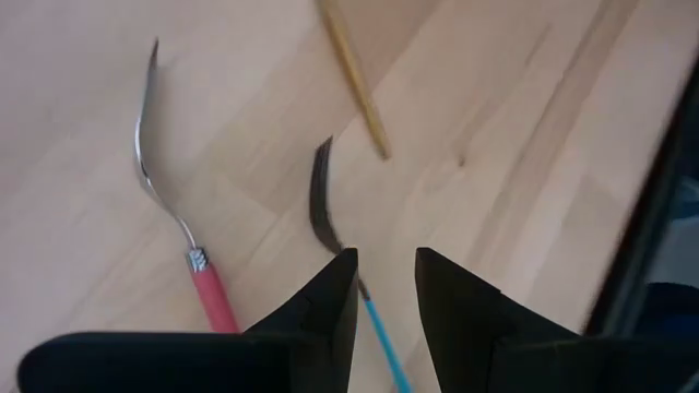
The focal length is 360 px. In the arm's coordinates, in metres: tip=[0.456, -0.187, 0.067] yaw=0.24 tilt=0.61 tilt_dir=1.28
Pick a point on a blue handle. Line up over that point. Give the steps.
Blue handle: at (397, 370)
Going straight down, the gripper lands at: (328, 261)
Offset right in the picture: about 0.036 m
Offset up in the picture: about -0.054 m
Picture right, in the arm's axes = (cos(yaw), sin(yaw)) = (cos(0.24), sin(0.24)) = (0.971, 0.238)
Picture up, in the arm's axes = (-sin(yaw), cos(yaw)) = (-0.238, 0.971)
Move = offset right * picture right + offset up * picture up = 0.036 * (0.971, 0.238) + (-0.054) * (-0.238, 0.971) = (0.048, -0.044) m
New position = tip + move = (0.456, -0.187) + (0.048, -0.044) = (0.504, -0.231) m
Length of the move = sqrt(0.048^2 + (-0.044)^2) = 0.065 m
Already lined up (within 0.02 m)? 0.065 >= 0.02, so no
